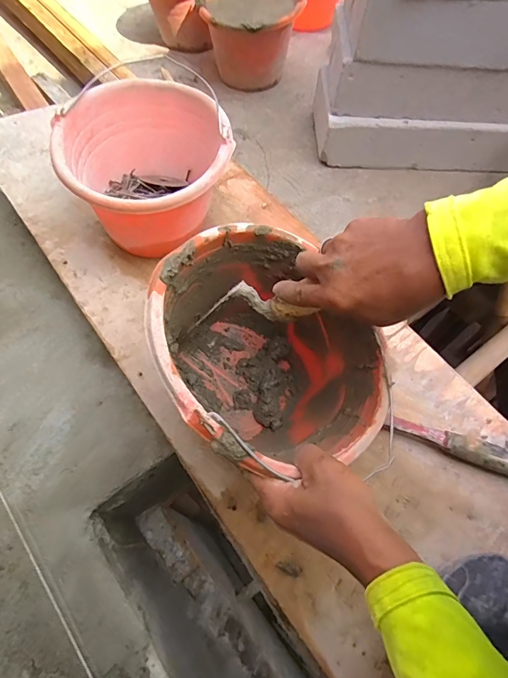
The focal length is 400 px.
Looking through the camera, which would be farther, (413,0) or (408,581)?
(413,0)

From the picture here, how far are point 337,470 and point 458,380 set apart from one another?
345mm

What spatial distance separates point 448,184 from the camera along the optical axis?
33.98 inches

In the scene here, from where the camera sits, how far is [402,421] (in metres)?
0.511

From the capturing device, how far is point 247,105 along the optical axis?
38.14 inches

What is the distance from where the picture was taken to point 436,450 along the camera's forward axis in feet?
1.689

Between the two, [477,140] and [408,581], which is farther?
[477,140]

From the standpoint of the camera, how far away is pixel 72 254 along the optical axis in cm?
61.2

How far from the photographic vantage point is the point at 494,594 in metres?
0.409

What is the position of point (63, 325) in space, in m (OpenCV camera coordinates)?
(-0.312, -0.022, 0.655)

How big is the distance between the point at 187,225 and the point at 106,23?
104.6 cm

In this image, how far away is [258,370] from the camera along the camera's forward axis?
0.516 metres

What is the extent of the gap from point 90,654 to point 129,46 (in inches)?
52.67

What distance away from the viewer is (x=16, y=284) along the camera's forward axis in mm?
700

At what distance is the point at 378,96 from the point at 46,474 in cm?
84.3

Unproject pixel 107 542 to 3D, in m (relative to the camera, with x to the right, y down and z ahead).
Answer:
(-0.198, 0.274, 0.539)

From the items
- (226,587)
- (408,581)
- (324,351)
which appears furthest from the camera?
(226,587)

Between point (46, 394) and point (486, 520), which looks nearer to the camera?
point (486, 520)

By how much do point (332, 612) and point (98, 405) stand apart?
405 mm

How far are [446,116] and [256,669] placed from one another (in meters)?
1.145

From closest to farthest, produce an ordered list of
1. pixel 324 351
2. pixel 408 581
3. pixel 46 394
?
pixel 408 581 < pixel 324 351 < pixel 46 394

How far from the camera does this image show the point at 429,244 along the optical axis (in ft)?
0.916

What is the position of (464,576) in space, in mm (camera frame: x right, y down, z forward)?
(222, 251, 422)
